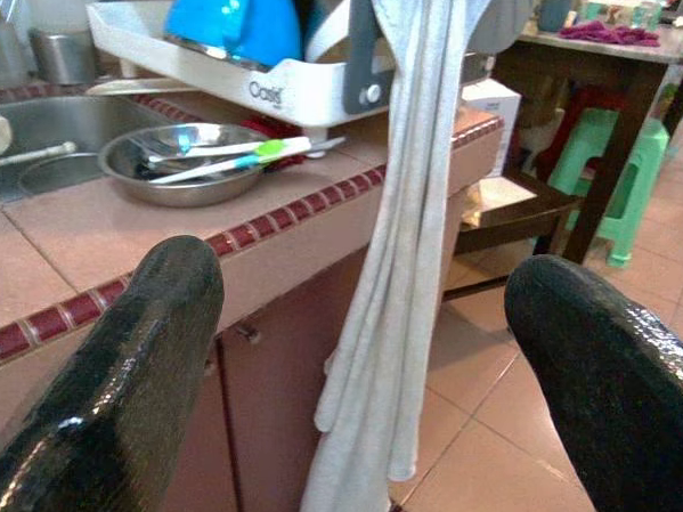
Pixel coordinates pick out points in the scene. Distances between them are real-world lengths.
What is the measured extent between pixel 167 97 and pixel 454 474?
841 mm

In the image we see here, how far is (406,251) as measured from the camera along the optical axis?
18.27 inches

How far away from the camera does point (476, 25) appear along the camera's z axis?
41.5 cm

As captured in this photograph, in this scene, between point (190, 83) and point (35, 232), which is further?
point (190, 83)

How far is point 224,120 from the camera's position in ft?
1.72

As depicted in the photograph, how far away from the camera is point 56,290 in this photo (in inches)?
10.77

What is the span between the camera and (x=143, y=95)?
0.61m

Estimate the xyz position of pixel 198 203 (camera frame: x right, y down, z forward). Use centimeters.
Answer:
(-11.3, -4.1, 36.0)

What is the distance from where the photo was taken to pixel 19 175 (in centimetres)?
59.9

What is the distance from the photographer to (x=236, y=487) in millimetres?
597

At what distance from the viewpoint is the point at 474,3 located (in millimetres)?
394

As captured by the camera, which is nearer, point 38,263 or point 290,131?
point 38,263

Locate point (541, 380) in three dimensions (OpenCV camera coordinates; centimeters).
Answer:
(3.9, 2.4, 9.1)

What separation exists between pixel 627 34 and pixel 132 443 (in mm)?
1439

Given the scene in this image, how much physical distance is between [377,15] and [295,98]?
0.313ft

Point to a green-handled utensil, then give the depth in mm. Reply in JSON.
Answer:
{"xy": [266, 152], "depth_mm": 367}

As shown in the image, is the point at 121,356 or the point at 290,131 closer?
the point at 121,356

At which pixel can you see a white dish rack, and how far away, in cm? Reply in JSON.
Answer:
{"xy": [299, 90], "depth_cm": 39.1}

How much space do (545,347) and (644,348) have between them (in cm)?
2.3
